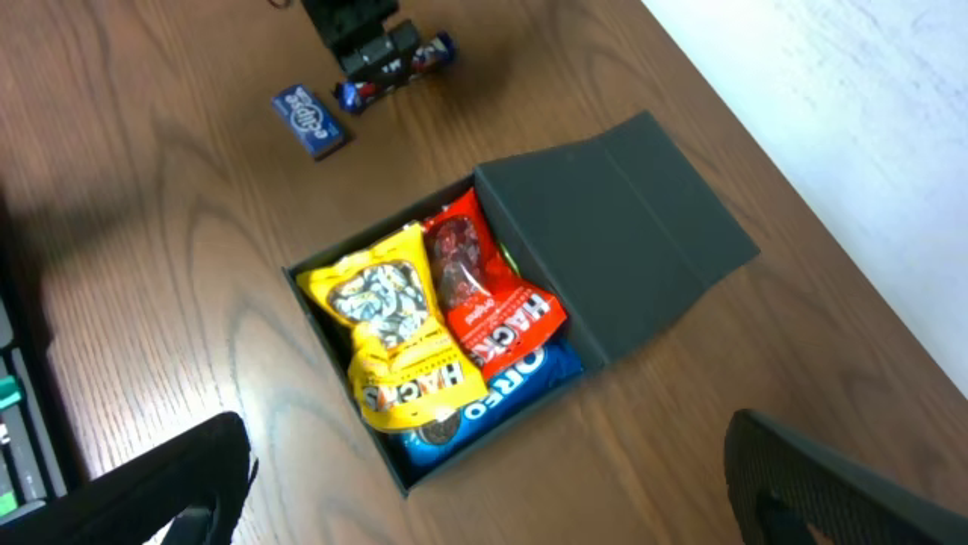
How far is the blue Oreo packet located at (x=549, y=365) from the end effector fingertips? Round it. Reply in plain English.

From the fingertips, the distance to the blue Oreo packet located at (x=549, y=365) comes to 33 cm.

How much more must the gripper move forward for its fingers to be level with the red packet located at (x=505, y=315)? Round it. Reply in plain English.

For the fingertips to be even with the red packet located at (x=505, y=315), the arm must advance 28 cm.

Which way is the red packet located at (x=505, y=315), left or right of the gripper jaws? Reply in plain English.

The side of the gripper that the red packet located at (x=505, y=315) is on is the right.

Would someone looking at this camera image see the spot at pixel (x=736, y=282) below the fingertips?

No.

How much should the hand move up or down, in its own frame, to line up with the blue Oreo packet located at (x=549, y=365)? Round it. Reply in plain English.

The up/down offset of the blue Oreo packet located at (x=549, y=365) from the tool axis, in the gripper's own frame, is 18 cm down.

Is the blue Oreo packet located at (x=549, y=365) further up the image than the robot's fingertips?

Yes.

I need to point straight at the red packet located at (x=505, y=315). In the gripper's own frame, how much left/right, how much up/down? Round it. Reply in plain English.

To line the gripper up with the red packet located at (x=505, y=315) in its own frame, it should move 2 cm right and 13 cm down.

